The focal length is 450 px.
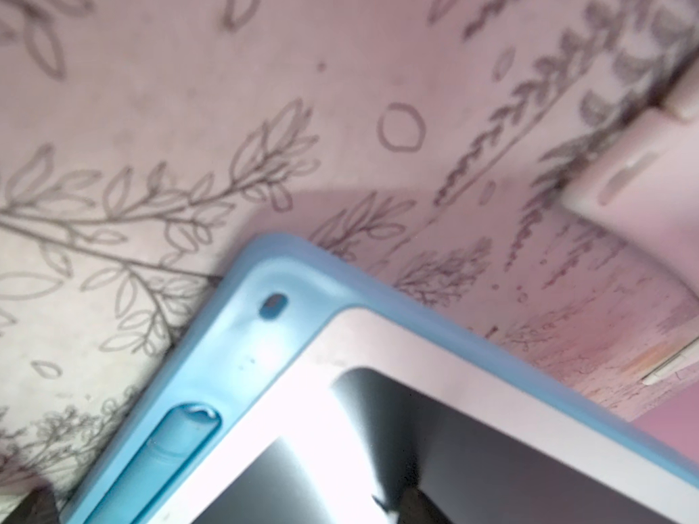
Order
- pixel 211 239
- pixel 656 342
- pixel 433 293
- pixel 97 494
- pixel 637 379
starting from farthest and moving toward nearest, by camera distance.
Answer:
pixel 637 379, pixel 656 342, pixel 433 293, pixel 97 494, pixel 211 239

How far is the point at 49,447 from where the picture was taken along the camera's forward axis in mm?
73

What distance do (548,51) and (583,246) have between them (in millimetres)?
71

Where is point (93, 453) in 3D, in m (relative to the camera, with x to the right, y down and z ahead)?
(-0.051, 0.036, 0.082)

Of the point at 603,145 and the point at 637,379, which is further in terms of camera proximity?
the point at 637,379

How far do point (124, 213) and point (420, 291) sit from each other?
6.9 cm

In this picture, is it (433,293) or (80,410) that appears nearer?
(80,410)

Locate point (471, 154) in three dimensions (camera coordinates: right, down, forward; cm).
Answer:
(1.8, -1.6, 7.6)

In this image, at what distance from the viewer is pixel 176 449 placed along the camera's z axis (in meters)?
0.076

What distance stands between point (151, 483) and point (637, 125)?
106 millimetres

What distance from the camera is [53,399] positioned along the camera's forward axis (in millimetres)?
64

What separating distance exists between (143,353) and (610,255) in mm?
127

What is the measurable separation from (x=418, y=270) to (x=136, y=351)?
0.055 metres

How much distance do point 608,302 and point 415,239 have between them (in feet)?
0.399

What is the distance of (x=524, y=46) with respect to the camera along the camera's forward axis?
0.214 feet

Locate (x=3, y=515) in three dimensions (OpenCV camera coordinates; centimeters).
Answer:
(-7.1, 4.9, 8.1)

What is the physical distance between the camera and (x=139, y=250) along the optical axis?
5.3 centimetres

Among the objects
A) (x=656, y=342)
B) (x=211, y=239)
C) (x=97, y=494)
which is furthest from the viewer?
(x=656, y=342)

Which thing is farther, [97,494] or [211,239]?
[97,494]

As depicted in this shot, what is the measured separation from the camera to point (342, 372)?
0.238ft

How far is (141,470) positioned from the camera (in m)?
0.079

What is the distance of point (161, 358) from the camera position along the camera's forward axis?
0.236 ft

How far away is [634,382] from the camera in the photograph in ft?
1.244
